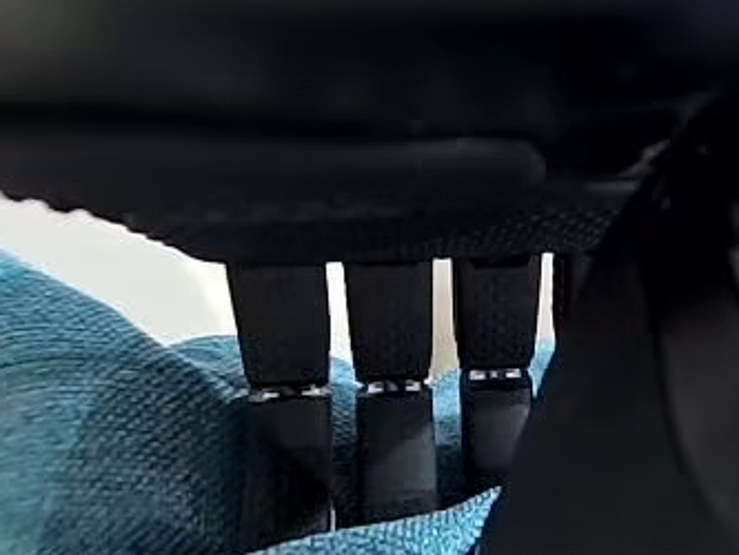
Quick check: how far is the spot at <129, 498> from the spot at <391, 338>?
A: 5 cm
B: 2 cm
A
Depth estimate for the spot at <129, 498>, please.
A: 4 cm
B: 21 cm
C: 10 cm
C
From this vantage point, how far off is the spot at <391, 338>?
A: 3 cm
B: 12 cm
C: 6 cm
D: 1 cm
B
